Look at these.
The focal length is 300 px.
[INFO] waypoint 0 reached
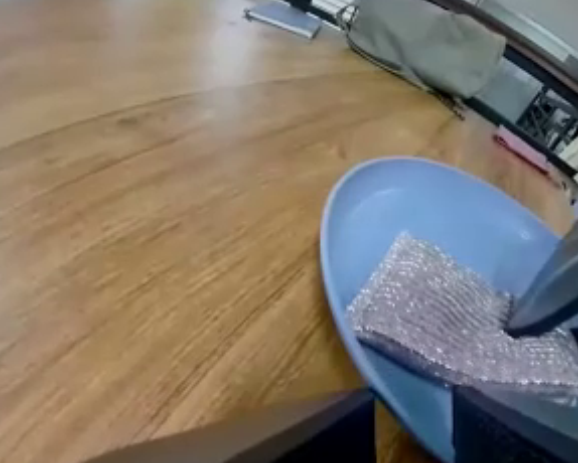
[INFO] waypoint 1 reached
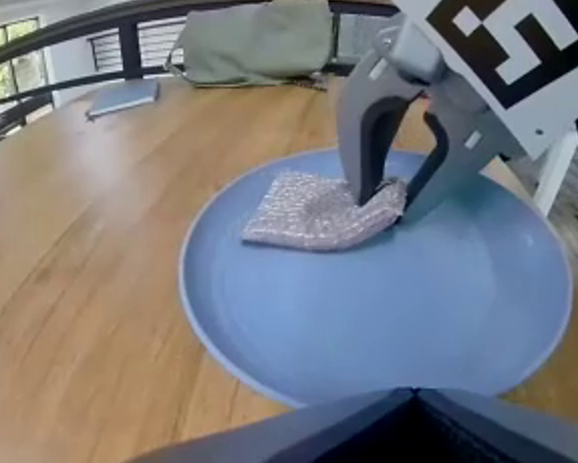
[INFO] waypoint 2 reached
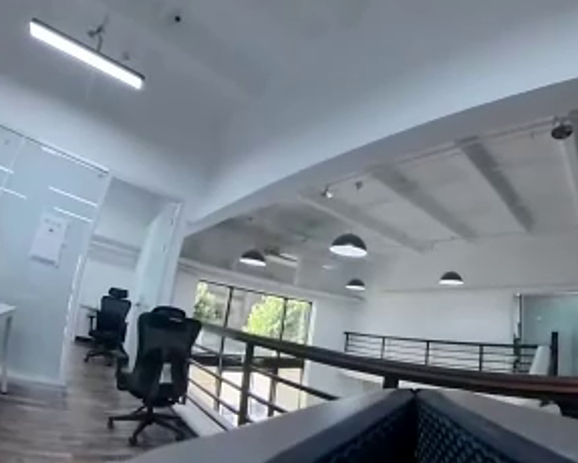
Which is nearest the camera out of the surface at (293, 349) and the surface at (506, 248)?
the surface at (293, 349)

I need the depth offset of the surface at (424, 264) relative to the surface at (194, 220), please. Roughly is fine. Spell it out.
one hundred ninety-four centimetres

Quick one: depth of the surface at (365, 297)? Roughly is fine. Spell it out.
six hundred thirty-four centimetres

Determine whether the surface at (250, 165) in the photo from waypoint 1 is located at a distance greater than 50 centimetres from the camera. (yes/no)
no

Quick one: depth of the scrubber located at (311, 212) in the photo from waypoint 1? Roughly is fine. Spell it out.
twenty-two centimetres

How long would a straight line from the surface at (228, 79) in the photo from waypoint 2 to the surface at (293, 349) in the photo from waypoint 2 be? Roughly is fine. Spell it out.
three hundred sixteen centimetres

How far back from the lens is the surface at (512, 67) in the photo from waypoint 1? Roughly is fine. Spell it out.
eight centimetres

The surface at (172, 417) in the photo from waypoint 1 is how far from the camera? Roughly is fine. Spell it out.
fourteen centimetres

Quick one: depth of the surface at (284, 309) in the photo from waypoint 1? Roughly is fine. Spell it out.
eighteen centimetres

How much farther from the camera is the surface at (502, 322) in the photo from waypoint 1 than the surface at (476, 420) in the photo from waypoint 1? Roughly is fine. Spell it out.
seven centimetres

